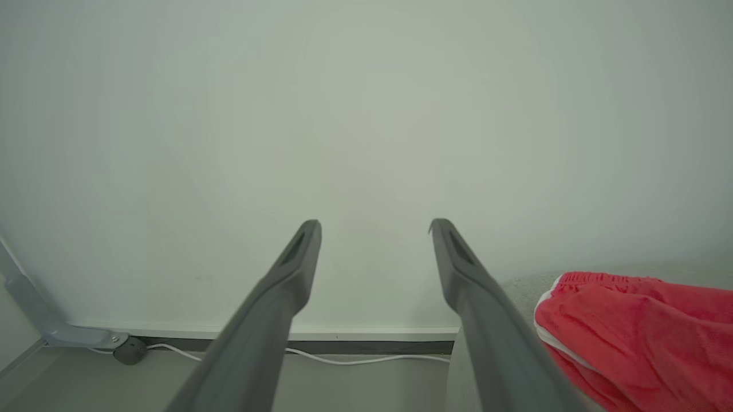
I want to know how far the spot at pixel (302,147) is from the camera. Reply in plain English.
The spot at pixel (302,147) is at a depth of 15.5 inches.

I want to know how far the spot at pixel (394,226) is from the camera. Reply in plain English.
The spot at pixel (394,226) is at a depth of 17.5 inches.

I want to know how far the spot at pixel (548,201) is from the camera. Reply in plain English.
The spot at pixel (548,201) is at a depth of 16.1 inches.

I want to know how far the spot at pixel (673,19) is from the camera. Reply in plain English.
The spot at pixel (673,19) is at a depth of 11.5 inches.

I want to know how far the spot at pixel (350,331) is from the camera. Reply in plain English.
The spot at pixel (350,331) is at a depth of 21.2 inches.

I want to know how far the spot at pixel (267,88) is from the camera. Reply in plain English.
The spot at pixel (267,88) is at a depth of 14.2 inches.

